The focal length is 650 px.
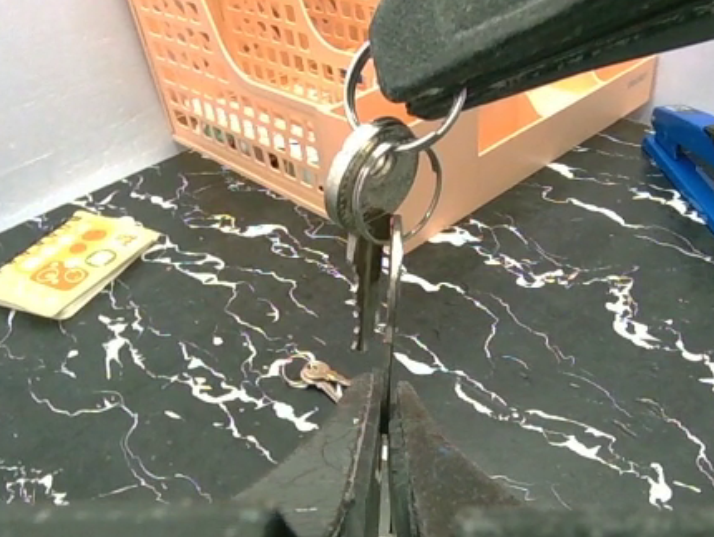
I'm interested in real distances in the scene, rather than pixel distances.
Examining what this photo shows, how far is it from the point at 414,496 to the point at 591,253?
1.222 ft

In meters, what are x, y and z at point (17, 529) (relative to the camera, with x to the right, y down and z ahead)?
(-0.018, 0.013, 0.033)

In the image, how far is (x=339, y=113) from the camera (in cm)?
43.2

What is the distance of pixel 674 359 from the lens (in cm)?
33.6

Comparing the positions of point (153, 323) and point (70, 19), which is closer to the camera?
point (153, 323)

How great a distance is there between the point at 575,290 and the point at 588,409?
0.319ft

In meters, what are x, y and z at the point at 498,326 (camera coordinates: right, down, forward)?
(0.083, 0.034, 0.375)

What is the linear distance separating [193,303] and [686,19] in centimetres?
37.7

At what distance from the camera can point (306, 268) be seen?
44.6 centimetres

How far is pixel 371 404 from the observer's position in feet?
0.410

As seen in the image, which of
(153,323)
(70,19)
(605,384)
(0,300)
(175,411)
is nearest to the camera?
(605,384)

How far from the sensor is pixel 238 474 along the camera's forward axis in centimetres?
31.2

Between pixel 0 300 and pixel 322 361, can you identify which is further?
pixel 0 300

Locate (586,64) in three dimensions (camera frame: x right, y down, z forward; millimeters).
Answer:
(34, -30, 95)

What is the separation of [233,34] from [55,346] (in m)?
0.354

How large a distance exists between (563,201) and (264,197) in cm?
23.4

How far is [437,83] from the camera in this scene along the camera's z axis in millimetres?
92

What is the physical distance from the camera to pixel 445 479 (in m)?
0.087

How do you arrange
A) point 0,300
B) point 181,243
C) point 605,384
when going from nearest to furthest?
point 605,384, point 0,300, point 181,243

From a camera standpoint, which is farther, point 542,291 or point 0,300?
point 0,300

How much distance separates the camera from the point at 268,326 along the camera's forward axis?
40.1 cm

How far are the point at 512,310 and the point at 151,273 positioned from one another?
250 millimetres

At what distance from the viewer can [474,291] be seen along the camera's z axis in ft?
1.323
